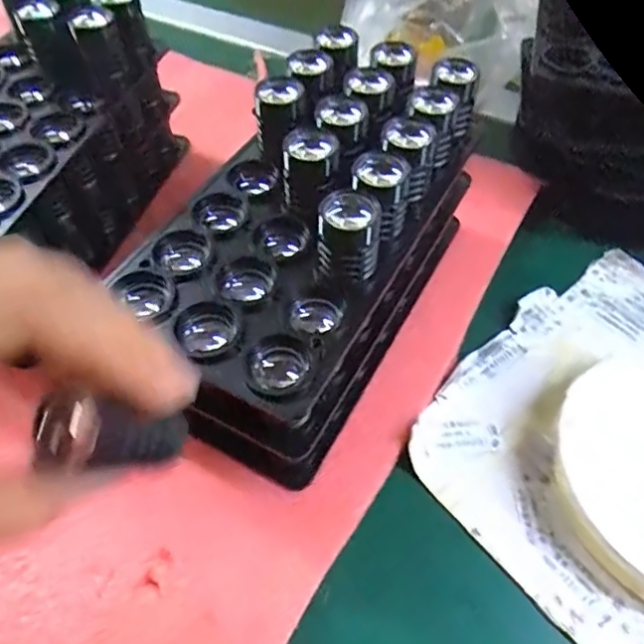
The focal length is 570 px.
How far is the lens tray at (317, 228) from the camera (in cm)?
26.8
